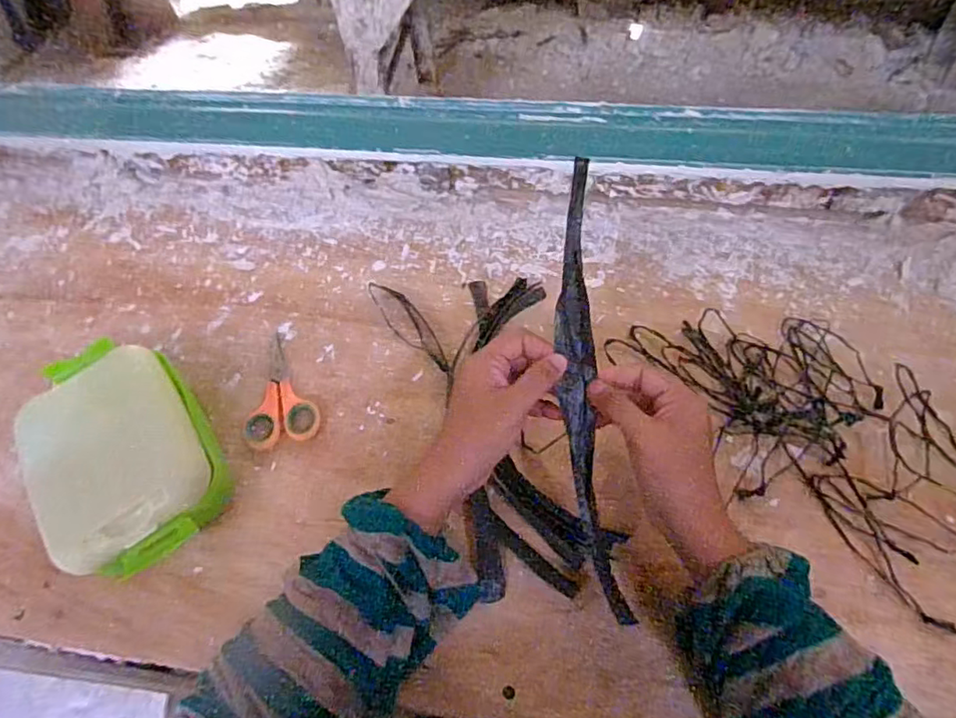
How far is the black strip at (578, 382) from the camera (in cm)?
39.6
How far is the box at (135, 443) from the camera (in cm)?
45.4
